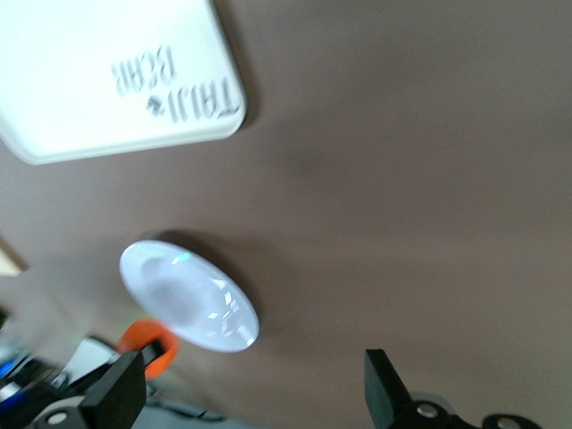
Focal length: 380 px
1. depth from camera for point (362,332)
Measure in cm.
Around 46.6 cm.
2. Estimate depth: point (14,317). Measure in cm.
Around 110.7 cm.
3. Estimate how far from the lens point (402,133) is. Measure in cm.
Around 29.3 cm.
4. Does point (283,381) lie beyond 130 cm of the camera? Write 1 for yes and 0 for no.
0
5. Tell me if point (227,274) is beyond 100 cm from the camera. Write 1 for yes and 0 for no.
0
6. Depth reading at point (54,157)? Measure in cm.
Around 49.3 cm.
